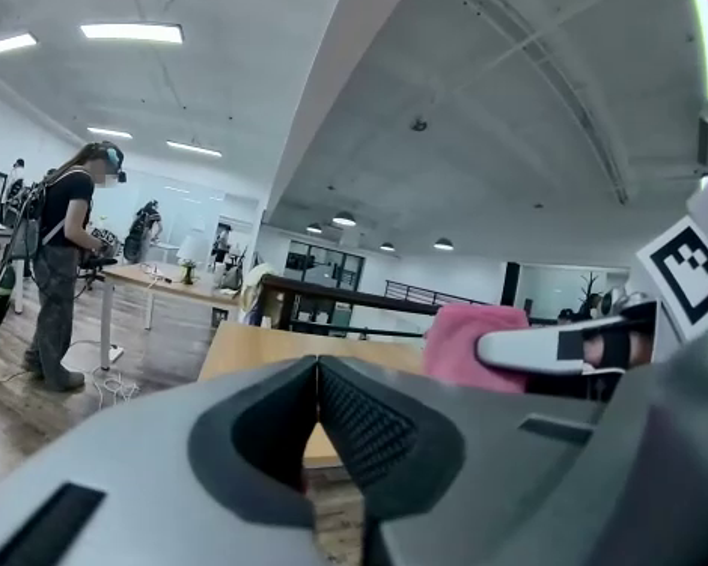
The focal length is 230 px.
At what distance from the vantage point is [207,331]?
2.488 m

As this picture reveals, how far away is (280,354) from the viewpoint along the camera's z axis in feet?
2.859

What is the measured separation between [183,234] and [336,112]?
435.1cm

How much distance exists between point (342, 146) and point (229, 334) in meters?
3.918

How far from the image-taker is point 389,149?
3.622 m

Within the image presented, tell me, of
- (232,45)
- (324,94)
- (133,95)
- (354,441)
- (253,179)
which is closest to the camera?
(354,441)

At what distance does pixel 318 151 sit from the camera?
390.0 centimetres

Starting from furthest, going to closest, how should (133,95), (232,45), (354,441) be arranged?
(133,95), (232,45), (354,441)

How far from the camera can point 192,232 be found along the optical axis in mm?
4392

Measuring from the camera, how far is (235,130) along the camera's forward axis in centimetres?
369.4

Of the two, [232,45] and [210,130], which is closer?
[232,45]

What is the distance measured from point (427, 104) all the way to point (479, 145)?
1212 mm

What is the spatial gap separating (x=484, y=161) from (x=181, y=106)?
5.850 meters

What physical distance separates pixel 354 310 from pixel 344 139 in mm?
5955

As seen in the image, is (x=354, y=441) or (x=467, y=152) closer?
(x=354, y=441)

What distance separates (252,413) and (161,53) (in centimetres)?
443.5

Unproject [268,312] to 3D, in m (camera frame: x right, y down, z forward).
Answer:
(-0.506, 0.188, 1.312)

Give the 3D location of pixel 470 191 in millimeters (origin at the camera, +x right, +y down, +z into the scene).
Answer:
(2611, -1886, 4560)

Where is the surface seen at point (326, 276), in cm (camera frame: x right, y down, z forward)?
(-87.7, -20.6, 719.6)

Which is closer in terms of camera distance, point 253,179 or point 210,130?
point 210,130

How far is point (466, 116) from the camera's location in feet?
8.394

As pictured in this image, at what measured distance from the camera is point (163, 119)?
3.046m

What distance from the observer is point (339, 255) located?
728.8 centimetres
